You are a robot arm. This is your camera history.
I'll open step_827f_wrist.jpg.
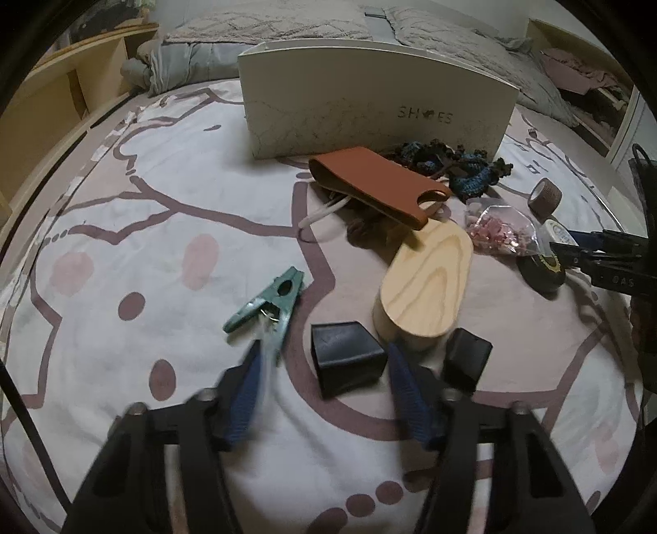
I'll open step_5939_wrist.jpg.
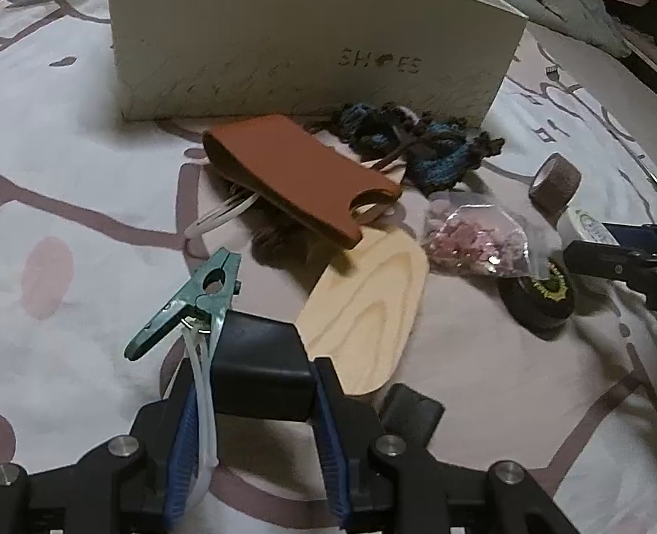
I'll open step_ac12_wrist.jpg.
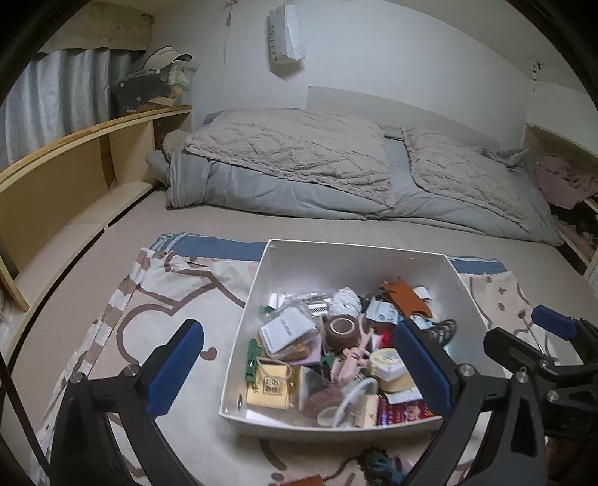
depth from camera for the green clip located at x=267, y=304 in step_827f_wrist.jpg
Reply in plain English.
From where the picture was taken, the green clip located at x=267, y=304 in step_827f_wrist.jpg is about 0.13m away.
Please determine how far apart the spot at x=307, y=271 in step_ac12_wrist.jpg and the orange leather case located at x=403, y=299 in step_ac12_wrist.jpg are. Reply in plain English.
In the real scene, the spot at x=307, y=271 in step_ac12_wrist.jpg and the orange leather case located at x=403, y=299 in step_ac12_wrist.jpg are separated by 0.16m, point to point.
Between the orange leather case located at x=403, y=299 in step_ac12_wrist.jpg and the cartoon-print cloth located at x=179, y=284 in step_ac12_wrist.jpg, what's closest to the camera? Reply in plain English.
Weighing the orange leather case located at x=403, y=299 in step_ac12_wrist.jpg against the cartoon-print cloth located at x=179, y=284 in step_ac12_wrist.jpg for camera distance, the nearer is the orange leather case.
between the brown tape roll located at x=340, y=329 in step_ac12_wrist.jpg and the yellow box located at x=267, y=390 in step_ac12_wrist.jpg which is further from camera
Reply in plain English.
Between the brown tape roll located at x=340, y=329 in step_ac12_wrist.jpg and the yellow box located at x=267, y=390 in step_ac12_wrist.jpg, the greater distance from the camera belongs to the brown tape roll.
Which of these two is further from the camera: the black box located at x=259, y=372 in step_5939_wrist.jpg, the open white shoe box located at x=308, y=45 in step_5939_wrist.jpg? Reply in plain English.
From the camera's viewpoint, the farther of the black box located at x=259, y=372 in step_5939_wrist.jpg and the open white shoe box located at x=308, y=45 in step_5939_wrist.jpg is the open white shoe box.
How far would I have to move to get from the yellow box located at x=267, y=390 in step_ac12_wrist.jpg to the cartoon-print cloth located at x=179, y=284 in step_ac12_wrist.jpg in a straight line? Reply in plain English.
From the yellow box located at x=267, y=390 in step_ac12_wrist.jpg to the cartoon-print cloth located at x=179, y=284 in step_ac12_wrist.jpg it is 0.26m.
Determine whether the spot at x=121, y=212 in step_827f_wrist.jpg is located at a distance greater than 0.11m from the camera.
yep
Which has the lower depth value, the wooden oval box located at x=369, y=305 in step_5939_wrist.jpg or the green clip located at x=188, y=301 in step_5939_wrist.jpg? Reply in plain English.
Between the wooden oval box located at x=369, y=305 in step_5939_wrist.jpg and the green clip located at x=188, y=301 in step_5939_wrist.jpg, the lens is nearest to the green clip.
